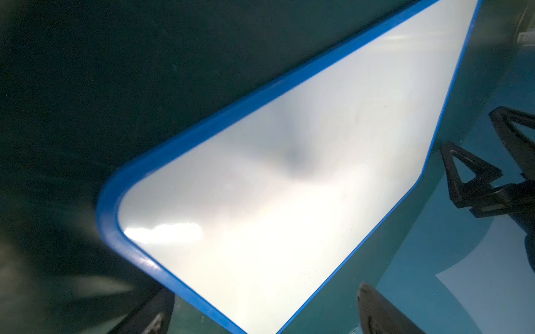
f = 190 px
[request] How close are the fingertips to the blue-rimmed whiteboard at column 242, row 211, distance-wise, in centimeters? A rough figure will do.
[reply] 3
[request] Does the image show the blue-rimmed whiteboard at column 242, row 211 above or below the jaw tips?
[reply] above
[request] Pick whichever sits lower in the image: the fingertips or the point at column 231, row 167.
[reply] the fingertips
